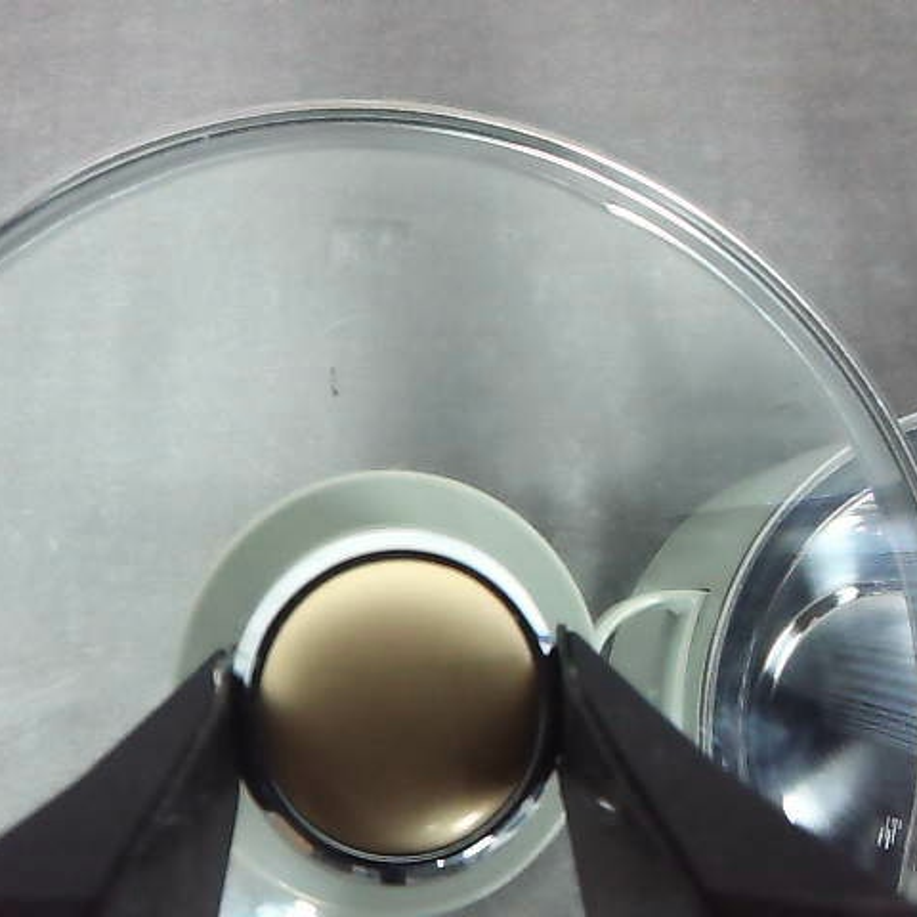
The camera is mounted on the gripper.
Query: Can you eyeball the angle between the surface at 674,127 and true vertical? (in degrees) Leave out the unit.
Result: 90
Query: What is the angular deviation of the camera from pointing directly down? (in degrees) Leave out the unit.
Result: 15
